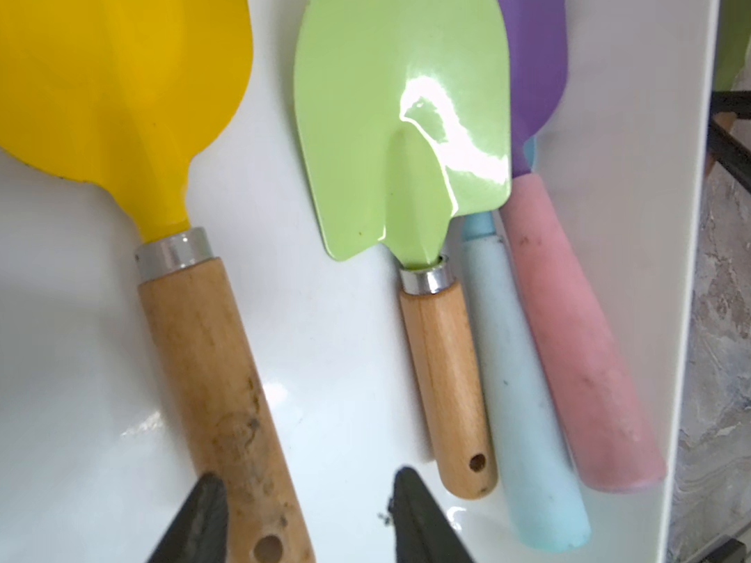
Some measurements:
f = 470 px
Is the wooden handle at column 189, row 305 at a distance of at most 9cm from the gripper's fingertips, in a straight line? Write 1 for yes and 0 for no. 1
The pale blue handle at column 537, row 473 left of the hand? Write 1 for yes and 0 for no. 0
Say whether the pale blue handle at column 537, row 473 appears up or down from the wooden handle at column 189, row 305 in the image. Down.
Does moving the pale blue handle at column 537, row 473 to where the wooden handle at column 189, row 305 is mean moving it farther from the camera or closer to the camera? Closer.
